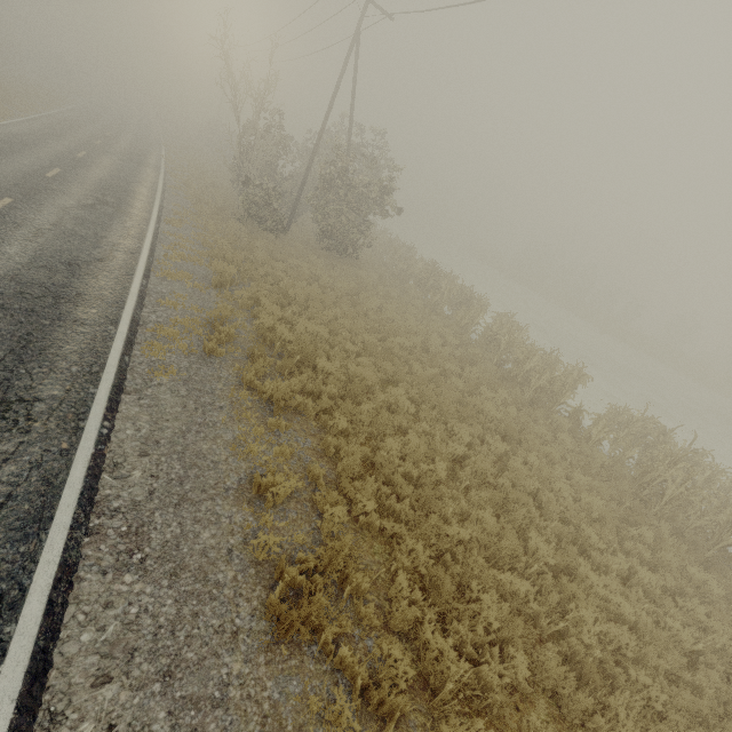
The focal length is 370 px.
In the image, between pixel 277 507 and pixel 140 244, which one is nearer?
pixel 277 507

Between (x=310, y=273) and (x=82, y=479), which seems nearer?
(x=82, y=479)

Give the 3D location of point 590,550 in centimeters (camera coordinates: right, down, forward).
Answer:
(456, 375, 743)

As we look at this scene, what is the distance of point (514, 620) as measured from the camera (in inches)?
204

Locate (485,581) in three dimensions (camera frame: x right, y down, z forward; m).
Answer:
(1.89, 3.41, 5.79)

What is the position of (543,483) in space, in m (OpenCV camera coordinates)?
(4.34, 2.86, 8.93)

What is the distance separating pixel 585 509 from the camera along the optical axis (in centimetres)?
848

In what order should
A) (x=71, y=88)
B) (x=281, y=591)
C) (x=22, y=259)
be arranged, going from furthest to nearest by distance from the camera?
(x=71, y=88), (x=22, y=259), (x=281, y=591)

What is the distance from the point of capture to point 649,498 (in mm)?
9758

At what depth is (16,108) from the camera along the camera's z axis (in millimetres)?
23719

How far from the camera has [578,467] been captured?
417 inches

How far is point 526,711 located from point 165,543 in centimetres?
513

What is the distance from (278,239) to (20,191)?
33.4 ft

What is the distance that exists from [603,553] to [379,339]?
8.70 meters

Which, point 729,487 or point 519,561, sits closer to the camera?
point 519,561

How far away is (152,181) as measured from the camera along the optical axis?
797 inches

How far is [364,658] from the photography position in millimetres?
4273

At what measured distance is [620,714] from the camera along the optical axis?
4602 mm

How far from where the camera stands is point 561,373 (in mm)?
13562

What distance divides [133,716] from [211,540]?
70.7 inches

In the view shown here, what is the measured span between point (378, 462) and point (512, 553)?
9.10ft

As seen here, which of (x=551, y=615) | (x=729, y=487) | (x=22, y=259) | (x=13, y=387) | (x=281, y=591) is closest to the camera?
(x=281, y=591)
